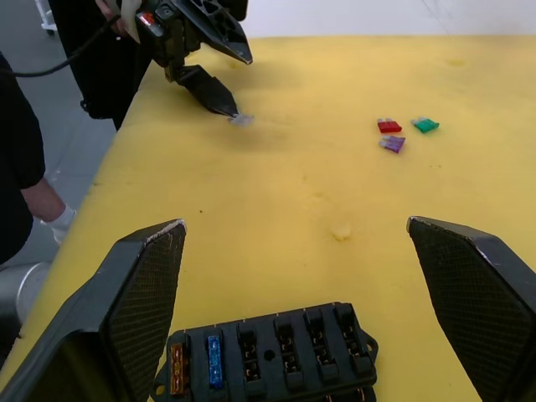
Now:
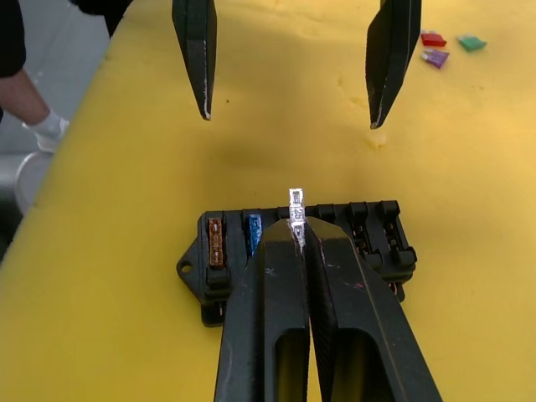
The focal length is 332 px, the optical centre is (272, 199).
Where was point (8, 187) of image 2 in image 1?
[11, 301]
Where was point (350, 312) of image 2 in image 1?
on the gripper
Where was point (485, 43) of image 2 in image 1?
[437, 124]
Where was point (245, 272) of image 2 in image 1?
on the gripper
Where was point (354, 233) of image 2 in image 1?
[314, 340]
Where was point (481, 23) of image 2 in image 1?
[433, 104]
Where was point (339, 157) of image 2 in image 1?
[306, 255]
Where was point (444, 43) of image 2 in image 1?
[399, 128]
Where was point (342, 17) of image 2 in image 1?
[305, 116]
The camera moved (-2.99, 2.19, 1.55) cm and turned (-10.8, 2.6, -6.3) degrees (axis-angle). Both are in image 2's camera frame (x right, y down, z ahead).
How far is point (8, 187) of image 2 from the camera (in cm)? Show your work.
Match in image 1: (11, 301)
Lens distortion: too large to triangulate
Estimated depth ≈ 28.7 cm
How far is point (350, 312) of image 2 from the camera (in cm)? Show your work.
Match in image 1: it moves with the camera, so can't triangulate
Estimated depth ≈ 6.1 cm
